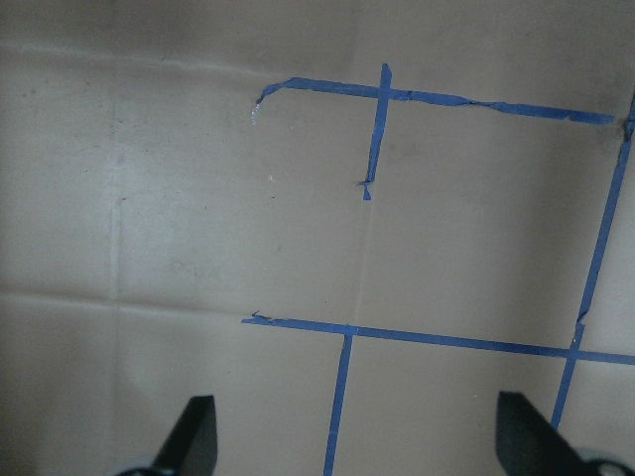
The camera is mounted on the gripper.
The camera is separated from the surface at column 582, row 309 by 19 in.
The camera depth at the surface at column 552, row 412 is 20 in.
The range from the camera to the surface at column 183, row 393 is 20 in.
The surface at column 424, row 26 and the surface at column 89, row 356 differ in depth, and the closer of them is the surface at column 424, row 26.
The segment joining the surface at column 552, row 412 and the surface at column 424, row 26 has a length of 17 in.
